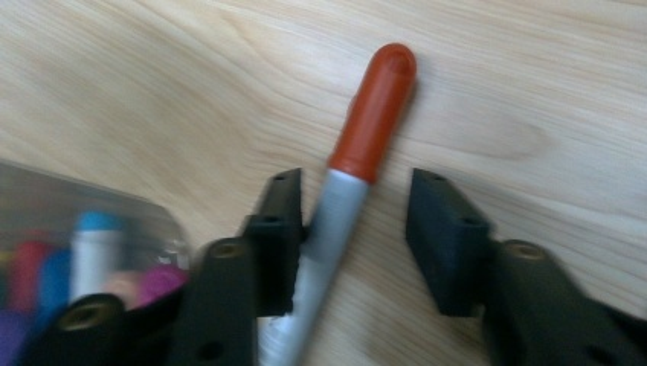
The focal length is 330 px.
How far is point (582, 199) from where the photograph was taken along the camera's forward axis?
97 millimetres

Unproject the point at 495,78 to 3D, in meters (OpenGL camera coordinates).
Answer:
(0.058, 0.035, -0.110)

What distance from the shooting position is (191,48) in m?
0.15

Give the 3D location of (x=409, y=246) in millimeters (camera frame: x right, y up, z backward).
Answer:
(28, -21, -107)

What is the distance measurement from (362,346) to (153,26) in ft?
0.57

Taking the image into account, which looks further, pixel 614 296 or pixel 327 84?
pixel 327 84

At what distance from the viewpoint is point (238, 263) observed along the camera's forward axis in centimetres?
6.7

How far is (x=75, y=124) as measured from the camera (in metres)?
0.17

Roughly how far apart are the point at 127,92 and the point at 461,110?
15.3 centimetres

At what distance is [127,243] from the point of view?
0.13 m

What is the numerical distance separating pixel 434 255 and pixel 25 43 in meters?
0.25

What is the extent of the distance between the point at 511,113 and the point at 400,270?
0.206ft

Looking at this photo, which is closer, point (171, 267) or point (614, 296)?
point (614, 296)

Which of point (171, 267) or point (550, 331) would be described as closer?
point (550, 331)

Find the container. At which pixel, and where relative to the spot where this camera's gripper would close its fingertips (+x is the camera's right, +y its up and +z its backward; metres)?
(46,189), offset (-0.150, 0.003, -0.056)

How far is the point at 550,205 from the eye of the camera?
0.10m

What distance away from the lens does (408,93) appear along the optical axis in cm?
11.2

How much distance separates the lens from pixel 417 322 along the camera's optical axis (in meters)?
0.10
